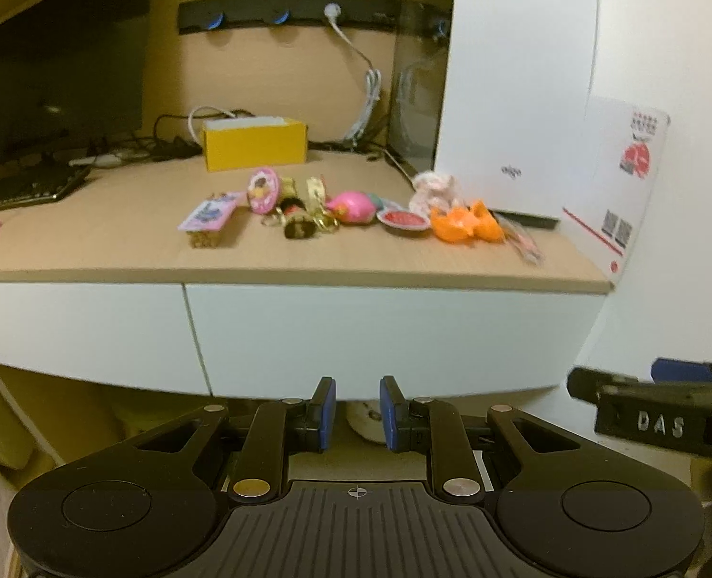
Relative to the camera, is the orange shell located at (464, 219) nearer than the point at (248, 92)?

yep

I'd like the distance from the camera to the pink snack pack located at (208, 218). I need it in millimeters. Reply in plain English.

The pink snack pack located at (208, 218) lies at roughly 338 millimeters from the camera.

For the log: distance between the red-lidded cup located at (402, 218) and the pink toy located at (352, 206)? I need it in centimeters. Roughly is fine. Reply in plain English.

The red-lidded cup located at (402, 218) and the pink toy located at (352, 206) sit about 6 centimeters from each other.

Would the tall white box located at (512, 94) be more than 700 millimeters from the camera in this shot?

nope

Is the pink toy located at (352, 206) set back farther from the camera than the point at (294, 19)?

nope

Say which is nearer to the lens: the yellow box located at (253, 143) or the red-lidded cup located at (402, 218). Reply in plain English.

Between the yellow box located at (253, 143) and the red-lidded cup located at (402, 218), the lens is nearest to the red-lidded cup.

